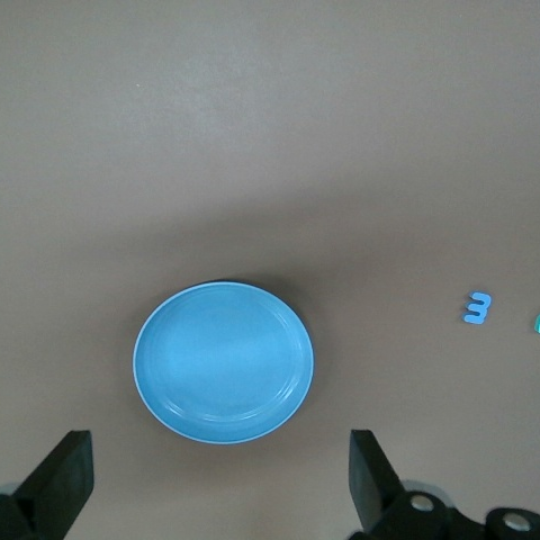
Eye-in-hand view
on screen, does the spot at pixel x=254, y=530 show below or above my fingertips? In the picture, the spot at pixel x=254, y=530 is below the fingertips.
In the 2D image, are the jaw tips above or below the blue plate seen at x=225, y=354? In the 2D image, the jaw tips are below the blue plate seen at x=225, y=354.
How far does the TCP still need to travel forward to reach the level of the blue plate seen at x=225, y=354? Something like 33 centimeters.
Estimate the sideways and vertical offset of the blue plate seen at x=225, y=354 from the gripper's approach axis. Go 2 centimeters left and 6 centimeters down.
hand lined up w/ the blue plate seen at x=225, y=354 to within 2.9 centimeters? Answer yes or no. no
